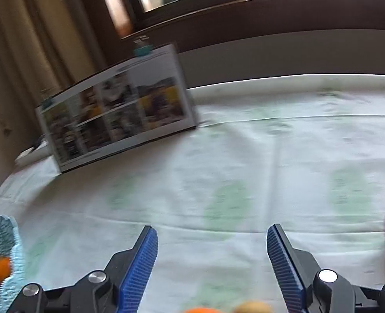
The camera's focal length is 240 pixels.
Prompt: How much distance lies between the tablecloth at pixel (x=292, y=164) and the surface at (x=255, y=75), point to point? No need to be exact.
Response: About 0.50 m.

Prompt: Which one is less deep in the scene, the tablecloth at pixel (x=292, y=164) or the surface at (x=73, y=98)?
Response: The tablecloth at pixel (x=292, y=164).

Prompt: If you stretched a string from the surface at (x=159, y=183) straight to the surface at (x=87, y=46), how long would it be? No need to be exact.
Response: About 0.75 m.

